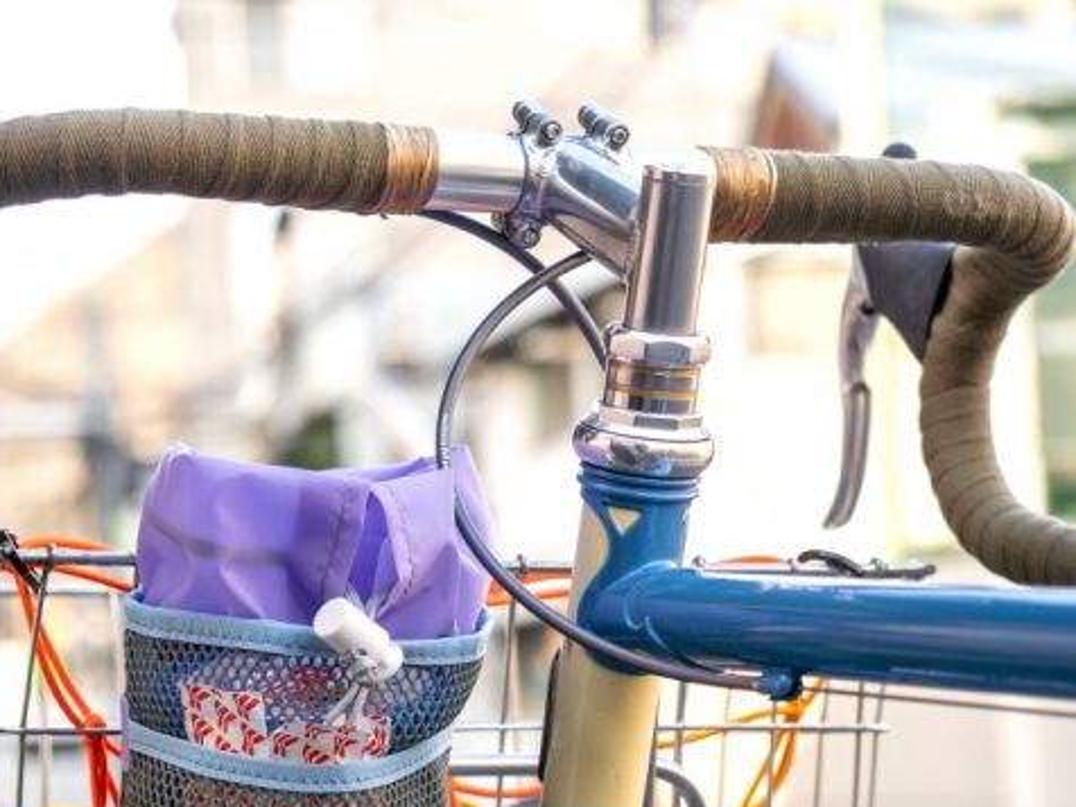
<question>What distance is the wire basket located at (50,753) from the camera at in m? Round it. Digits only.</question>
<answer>1.2</answer>
